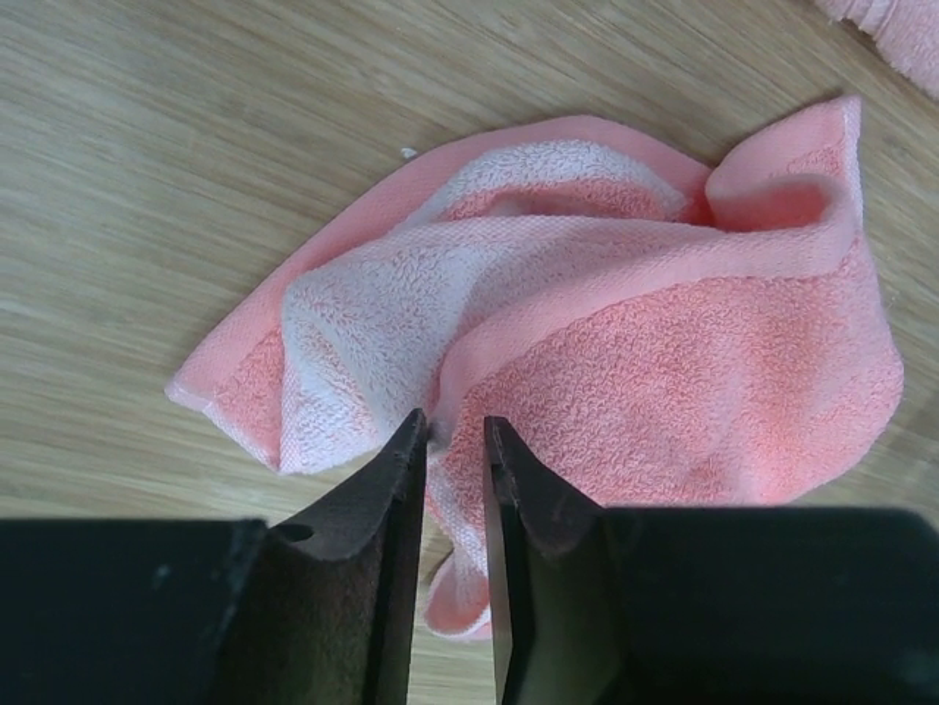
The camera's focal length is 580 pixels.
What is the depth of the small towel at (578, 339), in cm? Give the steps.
Physical size ≈ 18.1 cm
Endpoints: (284, 470), (862, 214)
Size in the image = √((862 − 284)² + (470 − 214)²) = 632 px
Distance = focal length × physical size / size in the image = 580 × 18.1 / 632 = 16.6 cm
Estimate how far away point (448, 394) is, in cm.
14.9
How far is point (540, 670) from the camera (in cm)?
6.2
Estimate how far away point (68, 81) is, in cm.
13.6
